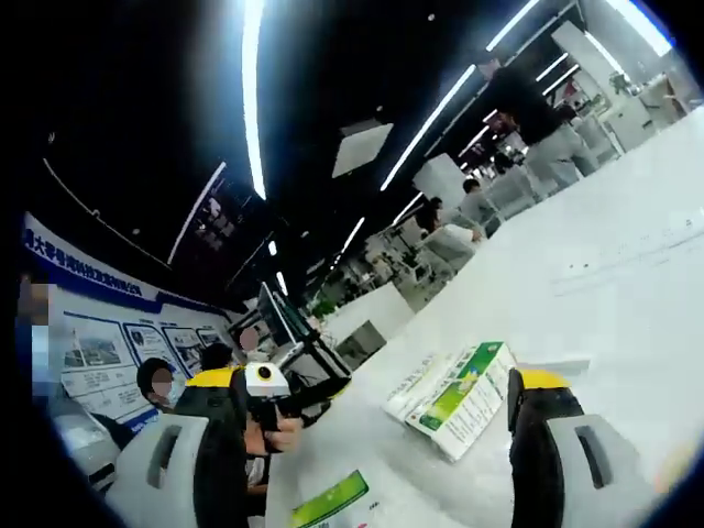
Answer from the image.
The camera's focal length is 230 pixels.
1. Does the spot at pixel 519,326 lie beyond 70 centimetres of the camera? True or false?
False.
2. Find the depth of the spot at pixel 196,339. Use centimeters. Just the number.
222.8
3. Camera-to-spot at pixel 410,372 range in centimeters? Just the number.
40.9
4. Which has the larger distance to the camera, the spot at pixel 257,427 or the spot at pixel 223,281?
spot at pixel 223,281
